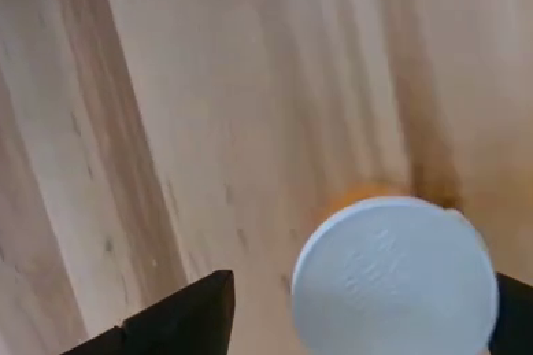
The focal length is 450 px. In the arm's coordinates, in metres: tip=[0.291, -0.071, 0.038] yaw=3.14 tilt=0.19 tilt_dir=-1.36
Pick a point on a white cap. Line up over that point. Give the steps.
White cap: at (393, 281)
Where the gripper would land: (365, 293)
Gap right in the image ≈ 0.004 m
Gap up in the image ≈ 0.010 m
Image right, in the arm's axes = (cos(yaw), sin(yaw)) = (cos(3.14), sin(3.14)) = (-1.000, 0.002)
Image up, in the arm's axes = (-sin(yaw), cos(yaw)) = (-0.002, -1.000)
Move = gap right × image right + gap up × image up = 0.004 × (-1.000, 0.002) + 0.010 × (-0.002, -1.000) = (-0.004, -0.010) m
Target = tip + move = (0.291, -0.071) + (-0.004, -0.010) = (0.287, -0.081) m
Distance to move = √((-0.004)² + (-0.010)²) = 0.011 m
Already lined up (within 0.02 m)? 0.011 < 0.02, so yes
